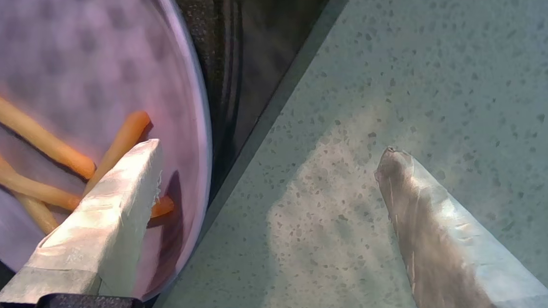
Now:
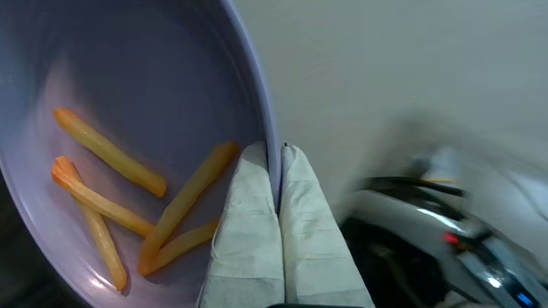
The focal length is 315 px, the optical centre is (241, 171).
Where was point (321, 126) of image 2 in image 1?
out of view
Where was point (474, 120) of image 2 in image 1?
out of view
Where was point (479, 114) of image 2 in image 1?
out of view
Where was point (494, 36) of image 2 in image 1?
out of view
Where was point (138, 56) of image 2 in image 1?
out of view
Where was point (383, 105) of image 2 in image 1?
out of view
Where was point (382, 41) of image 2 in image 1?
out of view
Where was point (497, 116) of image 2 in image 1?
out of view
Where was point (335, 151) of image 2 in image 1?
out of view
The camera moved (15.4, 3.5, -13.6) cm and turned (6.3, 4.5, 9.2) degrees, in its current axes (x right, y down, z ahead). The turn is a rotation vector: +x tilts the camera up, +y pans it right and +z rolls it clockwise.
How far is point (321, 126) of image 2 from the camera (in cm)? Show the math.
In image 1: out of view, so can't triangulate
Depth ≈ 26.6 cm
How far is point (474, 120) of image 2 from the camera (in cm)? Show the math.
In image 1: out of view, so can't triangulate
Depth ≈ 23.4 cm
